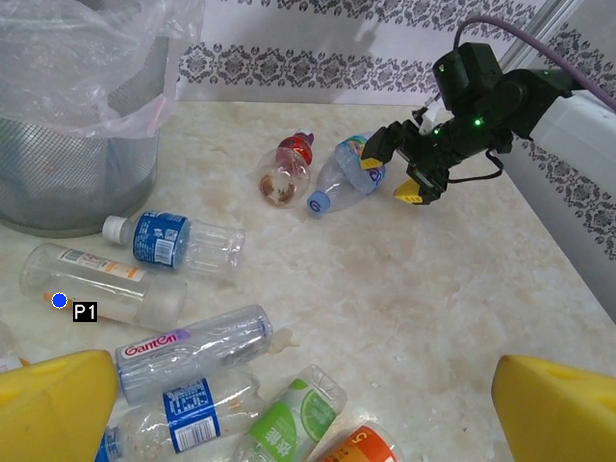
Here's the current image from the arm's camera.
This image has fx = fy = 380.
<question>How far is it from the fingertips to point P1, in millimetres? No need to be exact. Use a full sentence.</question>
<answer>From the end effector fingertips to point P1 it is 375 mm.</answer>
